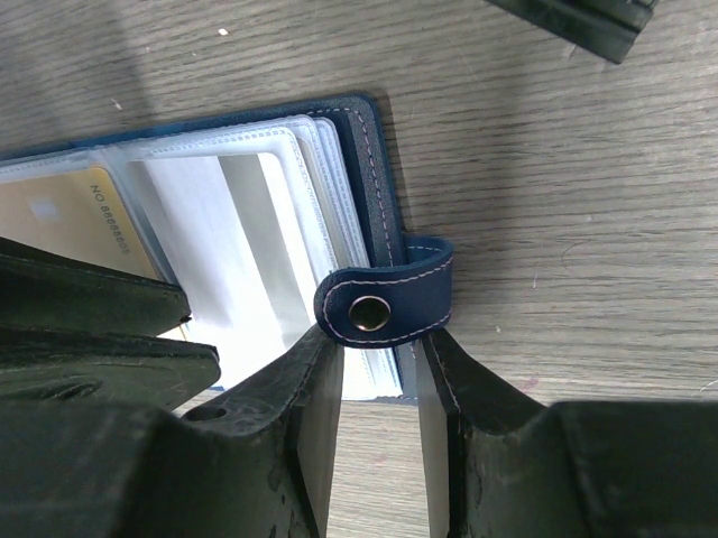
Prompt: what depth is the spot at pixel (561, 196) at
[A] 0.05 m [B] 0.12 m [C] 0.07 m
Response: B

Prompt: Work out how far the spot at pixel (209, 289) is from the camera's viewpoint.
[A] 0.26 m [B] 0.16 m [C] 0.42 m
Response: B

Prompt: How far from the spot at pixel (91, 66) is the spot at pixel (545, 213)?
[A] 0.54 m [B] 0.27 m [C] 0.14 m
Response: C

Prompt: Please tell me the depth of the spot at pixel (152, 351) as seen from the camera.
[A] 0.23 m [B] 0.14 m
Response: B

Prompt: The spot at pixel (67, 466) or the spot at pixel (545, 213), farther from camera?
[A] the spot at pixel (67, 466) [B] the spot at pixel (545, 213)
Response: B

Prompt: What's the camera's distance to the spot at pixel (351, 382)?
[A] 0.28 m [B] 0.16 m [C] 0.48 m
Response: B

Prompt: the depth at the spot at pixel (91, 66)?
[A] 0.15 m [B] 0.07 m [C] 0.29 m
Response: A

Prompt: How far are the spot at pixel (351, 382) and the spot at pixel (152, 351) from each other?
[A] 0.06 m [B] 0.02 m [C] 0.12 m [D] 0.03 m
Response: A

